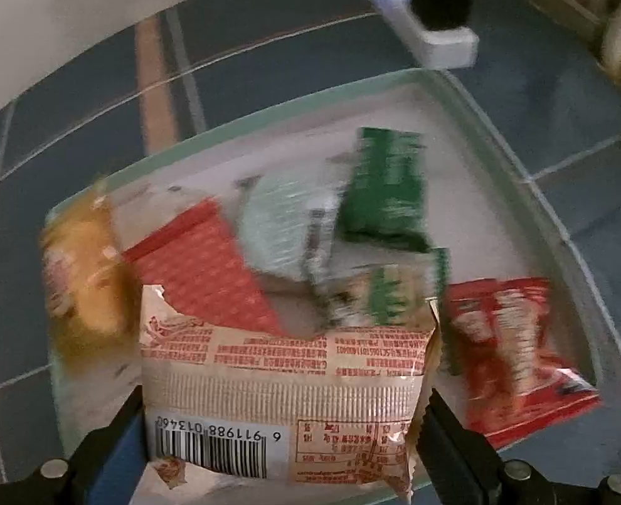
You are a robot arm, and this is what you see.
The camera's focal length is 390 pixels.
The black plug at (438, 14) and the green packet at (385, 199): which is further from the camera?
The black plug is the more distant one.
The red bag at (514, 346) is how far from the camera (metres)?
0.154 metres.
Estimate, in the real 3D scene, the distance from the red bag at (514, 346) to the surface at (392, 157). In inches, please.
Close to 4.9 inches.
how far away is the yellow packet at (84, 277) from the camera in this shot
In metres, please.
Its depth is about 0.187 metres.
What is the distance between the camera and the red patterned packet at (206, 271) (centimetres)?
Depth: 19.0 centimetres.
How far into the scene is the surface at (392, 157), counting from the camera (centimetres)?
Somewhere near 21.8 centimetres.
